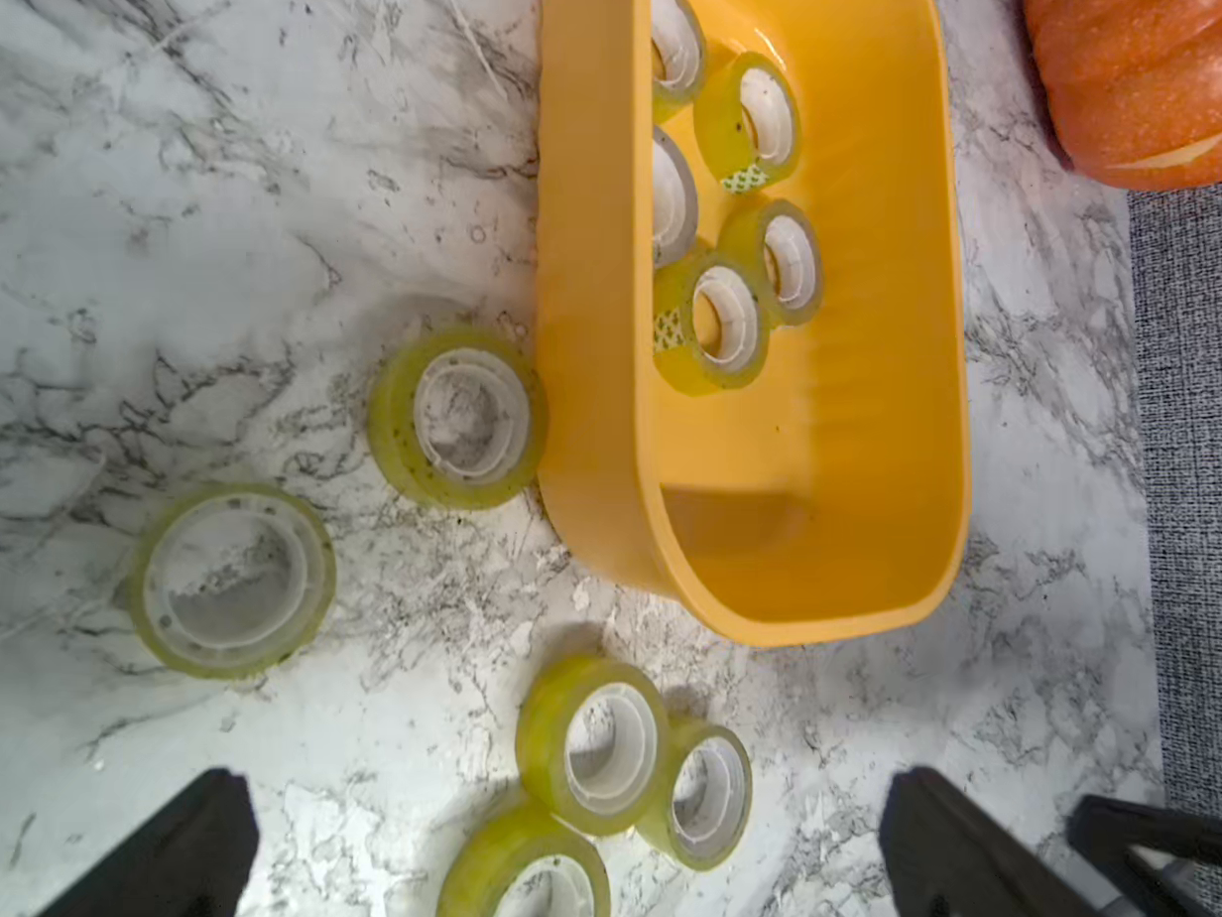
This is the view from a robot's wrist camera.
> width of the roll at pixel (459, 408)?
49 mm
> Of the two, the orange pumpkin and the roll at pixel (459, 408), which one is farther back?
the orange pumpkin
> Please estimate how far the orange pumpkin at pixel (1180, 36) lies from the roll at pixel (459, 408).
497 mm
